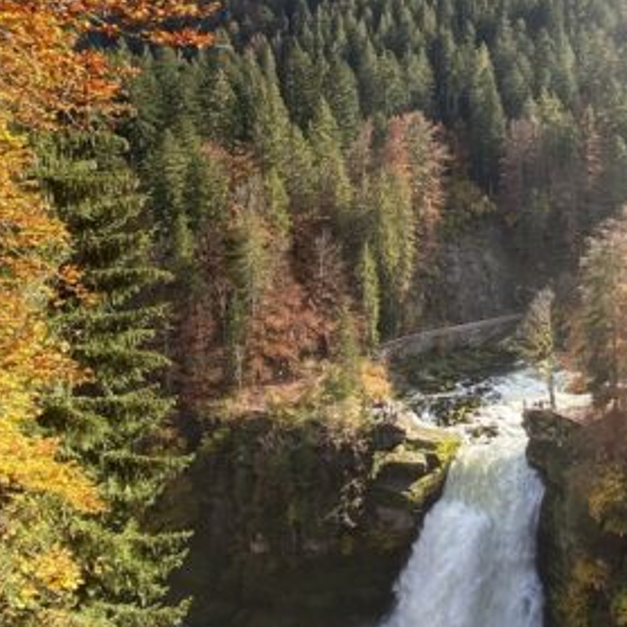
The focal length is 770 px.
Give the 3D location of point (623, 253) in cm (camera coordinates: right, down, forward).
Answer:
(1212, -227, 2865)

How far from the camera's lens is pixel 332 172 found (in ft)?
167

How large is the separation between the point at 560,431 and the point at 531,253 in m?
35.6

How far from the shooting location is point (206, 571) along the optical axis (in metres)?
38.9

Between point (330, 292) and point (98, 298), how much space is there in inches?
1252

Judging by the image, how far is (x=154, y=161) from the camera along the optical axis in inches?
1697

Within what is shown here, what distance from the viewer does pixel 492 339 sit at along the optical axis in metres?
56.6

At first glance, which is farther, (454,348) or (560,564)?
(454,348)

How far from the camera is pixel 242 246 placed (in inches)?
1624

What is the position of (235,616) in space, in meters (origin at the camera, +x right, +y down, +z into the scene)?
(-3.21, 13.54, 38.40)

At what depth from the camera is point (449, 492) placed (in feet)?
114

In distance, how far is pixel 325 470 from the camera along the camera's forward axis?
36755mm

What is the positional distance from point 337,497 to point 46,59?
1224 inches

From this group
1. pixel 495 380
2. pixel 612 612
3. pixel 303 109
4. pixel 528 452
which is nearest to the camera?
pixel 612 612

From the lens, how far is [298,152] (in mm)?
51303

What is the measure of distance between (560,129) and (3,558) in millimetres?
63007

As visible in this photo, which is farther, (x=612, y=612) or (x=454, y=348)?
(x=454, y=348)

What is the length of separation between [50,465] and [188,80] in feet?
164

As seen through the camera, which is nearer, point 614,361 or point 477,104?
point 614,361

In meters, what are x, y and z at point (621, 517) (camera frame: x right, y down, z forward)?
(10.53, 6.92, 26.13)

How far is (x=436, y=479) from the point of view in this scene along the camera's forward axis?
34.8 m

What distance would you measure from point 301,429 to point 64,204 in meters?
23.1

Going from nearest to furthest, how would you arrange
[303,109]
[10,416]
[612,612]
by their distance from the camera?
[10,416], [612,612], [303,109]
